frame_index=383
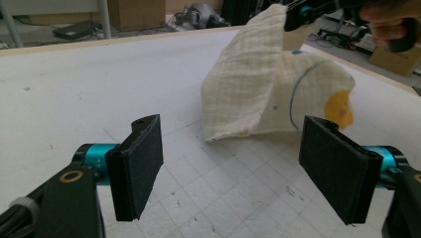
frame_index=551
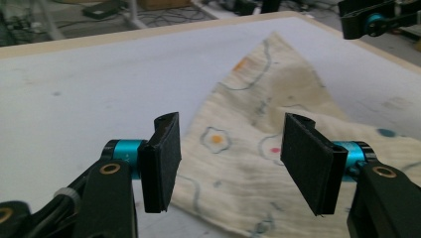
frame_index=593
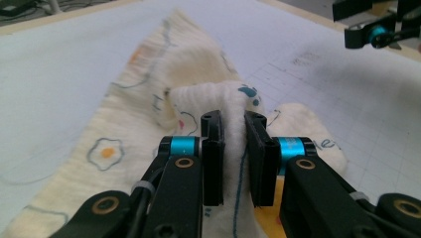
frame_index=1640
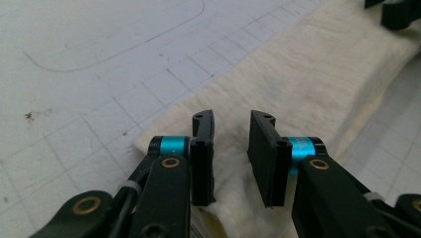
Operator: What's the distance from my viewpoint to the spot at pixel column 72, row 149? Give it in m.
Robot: 0.108 m
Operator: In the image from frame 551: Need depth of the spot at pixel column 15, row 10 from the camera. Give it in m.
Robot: 1.638 m
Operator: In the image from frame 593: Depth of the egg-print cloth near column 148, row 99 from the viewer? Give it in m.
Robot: 0.186 m
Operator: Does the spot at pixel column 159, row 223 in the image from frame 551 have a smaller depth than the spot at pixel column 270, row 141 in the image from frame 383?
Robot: yes
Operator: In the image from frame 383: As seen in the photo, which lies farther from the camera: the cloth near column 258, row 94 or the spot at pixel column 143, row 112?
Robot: the spot at pixel column 143, row 112
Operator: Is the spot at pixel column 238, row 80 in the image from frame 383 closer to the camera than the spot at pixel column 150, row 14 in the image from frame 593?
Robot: yes
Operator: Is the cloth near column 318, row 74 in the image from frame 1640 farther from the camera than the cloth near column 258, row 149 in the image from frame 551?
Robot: no
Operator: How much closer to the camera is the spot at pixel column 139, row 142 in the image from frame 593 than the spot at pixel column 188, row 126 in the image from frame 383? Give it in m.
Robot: 0.048 m
